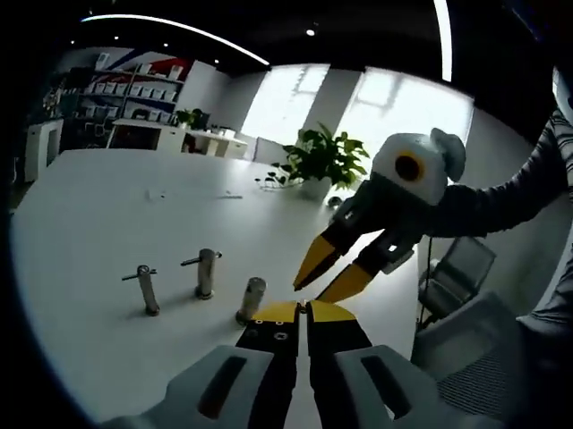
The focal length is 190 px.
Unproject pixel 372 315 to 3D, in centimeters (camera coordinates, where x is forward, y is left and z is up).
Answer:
(28.4, -13.0, -16.9)

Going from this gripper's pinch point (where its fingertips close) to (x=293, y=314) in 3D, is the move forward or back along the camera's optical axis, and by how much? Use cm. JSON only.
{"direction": "back", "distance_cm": 2.2}

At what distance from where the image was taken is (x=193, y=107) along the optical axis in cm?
383.9

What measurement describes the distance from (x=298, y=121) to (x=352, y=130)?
3.499ft

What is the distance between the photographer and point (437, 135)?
0.13 m

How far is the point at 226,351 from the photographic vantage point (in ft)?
0.18

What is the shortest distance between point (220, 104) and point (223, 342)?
19.343 ft

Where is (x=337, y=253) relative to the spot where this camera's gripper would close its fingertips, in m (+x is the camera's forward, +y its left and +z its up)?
(0.041, -0.029, 0.029)

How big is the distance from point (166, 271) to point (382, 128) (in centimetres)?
277.8

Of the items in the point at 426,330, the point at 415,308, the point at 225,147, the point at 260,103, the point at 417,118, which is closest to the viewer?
the point at 426,330

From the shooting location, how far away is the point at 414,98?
1.89 m

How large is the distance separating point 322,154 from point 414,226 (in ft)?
2.37

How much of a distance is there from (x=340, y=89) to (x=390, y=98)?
788 mm

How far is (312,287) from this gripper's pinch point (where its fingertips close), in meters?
0.20

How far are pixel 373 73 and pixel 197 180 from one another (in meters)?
3.08

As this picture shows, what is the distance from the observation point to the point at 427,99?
1.78m

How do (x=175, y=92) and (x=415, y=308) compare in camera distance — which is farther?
(x=175, y=92)

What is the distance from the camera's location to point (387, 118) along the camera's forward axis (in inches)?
85.91

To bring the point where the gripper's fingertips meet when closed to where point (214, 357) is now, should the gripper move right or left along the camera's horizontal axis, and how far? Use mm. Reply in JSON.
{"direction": "left", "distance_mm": 33}

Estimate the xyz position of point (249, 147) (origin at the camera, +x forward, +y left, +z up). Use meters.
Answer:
(3.802, 1.065, 1.525)

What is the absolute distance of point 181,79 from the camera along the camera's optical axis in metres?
3.12

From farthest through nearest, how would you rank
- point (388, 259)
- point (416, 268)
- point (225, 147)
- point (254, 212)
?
point (225, 147), point (416, 268), point (254, 212), point (388, 259)

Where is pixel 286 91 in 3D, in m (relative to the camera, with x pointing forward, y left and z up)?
(3.197, 0.256, 2.554)

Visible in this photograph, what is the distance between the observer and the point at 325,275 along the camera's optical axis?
354 millimetres

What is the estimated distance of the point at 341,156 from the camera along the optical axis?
2.618ft

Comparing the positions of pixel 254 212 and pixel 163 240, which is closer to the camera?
pixel 163 240

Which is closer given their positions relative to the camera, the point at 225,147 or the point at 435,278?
the point at 435,278
